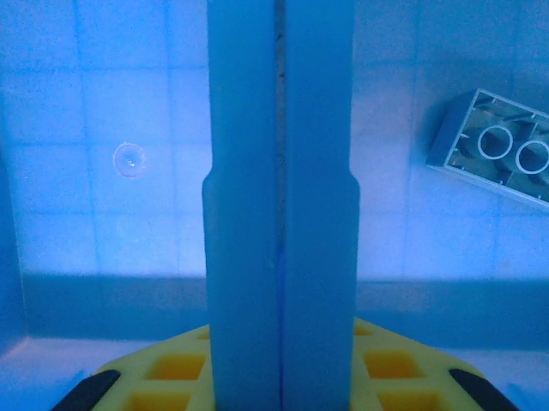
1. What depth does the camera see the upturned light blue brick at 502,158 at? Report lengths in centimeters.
I'd say 13.3 centimeters.
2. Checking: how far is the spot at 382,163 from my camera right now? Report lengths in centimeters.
It's about 14.7 centimeters away.
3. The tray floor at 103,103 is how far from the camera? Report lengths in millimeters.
Estimated at 151 millimeters.
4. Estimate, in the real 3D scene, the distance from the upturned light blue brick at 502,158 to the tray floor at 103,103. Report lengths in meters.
Around 0.172 meters, point to point.
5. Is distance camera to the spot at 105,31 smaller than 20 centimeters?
Yes
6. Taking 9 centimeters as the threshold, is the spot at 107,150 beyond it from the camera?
Yes
